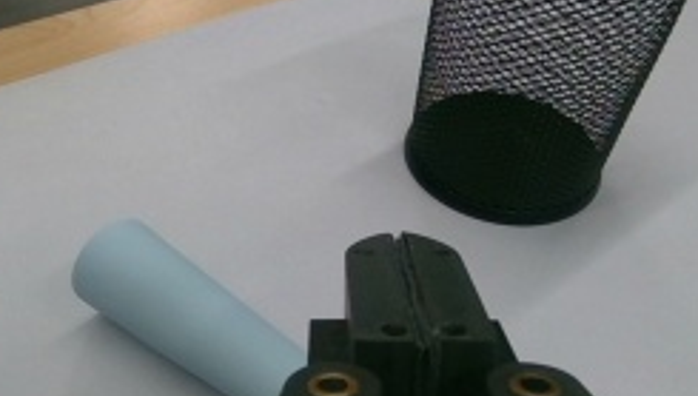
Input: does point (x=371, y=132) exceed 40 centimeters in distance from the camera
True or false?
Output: False
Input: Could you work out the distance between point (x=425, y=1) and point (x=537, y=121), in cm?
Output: 18.9 centimeters
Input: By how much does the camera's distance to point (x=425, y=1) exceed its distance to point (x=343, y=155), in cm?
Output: 11.1 centimeters
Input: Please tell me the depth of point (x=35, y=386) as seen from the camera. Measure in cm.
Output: 17.7 centimeters
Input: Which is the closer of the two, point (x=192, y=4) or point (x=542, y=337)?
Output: Point (x=542, y=337)
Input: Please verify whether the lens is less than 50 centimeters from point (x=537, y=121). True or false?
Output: True
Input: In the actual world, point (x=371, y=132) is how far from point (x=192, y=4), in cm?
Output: 18.9 centimeters
